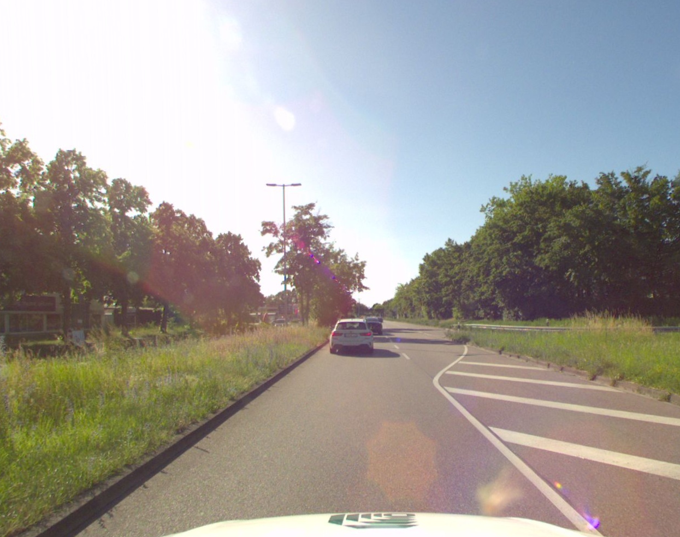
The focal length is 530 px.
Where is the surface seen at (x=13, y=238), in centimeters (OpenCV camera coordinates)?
(-1903, -163, 3229)

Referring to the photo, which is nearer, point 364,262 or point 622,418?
point 622,418

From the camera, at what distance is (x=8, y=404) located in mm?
5334

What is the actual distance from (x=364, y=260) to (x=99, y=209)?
3528 cm

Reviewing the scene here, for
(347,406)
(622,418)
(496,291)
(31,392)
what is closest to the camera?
(31,392)

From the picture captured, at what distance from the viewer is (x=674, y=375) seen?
916 cm

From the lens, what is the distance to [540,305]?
48615 millimetres

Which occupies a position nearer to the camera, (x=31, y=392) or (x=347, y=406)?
(x=31, y=392)

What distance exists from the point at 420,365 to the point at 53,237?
29.8 m

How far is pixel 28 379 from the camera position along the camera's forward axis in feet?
22.4

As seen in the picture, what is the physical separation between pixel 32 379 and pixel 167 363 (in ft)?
17.8

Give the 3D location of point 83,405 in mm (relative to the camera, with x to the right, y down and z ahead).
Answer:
(-3526, 1874, 7356)

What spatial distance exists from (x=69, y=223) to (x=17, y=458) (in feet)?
136

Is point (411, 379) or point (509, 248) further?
point (509, 248)

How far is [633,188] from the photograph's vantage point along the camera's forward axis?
4031 centimetres

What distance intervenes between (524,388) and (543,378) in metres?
1.72

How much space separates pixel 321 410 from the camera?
8.48 meters

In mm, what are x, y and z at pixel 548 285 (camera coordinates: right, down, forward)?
(18276, 1502, 45419)

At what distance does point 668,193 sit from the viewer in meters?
38.8

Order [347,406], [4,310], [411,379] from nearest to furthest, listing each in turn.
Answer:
[347,406]
[411,379]
[4,310]

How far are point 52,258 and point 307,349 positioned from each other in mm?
20669

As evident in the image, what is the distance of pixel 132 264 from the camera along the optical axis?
43.5 metres

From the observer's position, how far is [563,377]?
12334 mm
